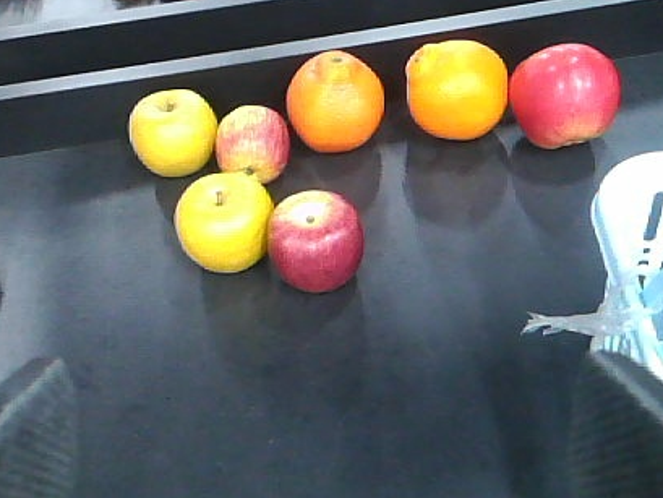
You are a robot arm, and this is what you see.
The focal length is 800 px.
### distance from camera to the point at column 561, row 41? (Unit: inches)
31.3 in

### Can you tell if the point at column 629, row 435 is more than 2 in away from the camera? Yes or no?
yes

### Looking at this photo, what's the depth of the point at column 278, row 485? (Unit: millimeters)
539 mm

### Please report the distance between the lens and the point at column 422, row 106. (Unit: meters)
0.717 m

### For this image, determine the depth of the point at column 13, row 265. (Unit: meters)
0.694 m

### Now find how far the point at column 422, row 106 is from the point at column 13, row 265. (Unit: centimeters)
38.4 cm

